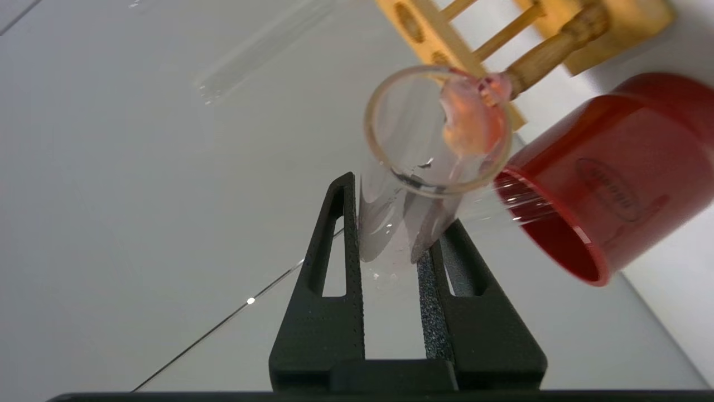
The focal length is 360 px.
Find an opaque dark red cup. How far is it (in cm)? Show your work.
Location: (618, 165)
Edges: (578, 107), (672, 231)
Size in the image = √((672 - 578)² + (231 - 107)²) = 156 px
True size ≈ 7.4 cm
Depth = focal length × true size / size in the image = 360 × 7.4 / 156 = 17.1 cm
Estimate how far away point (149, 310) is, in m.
0.422
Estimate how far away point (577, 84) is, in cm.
24.1
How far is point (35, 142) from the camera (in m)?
0.405
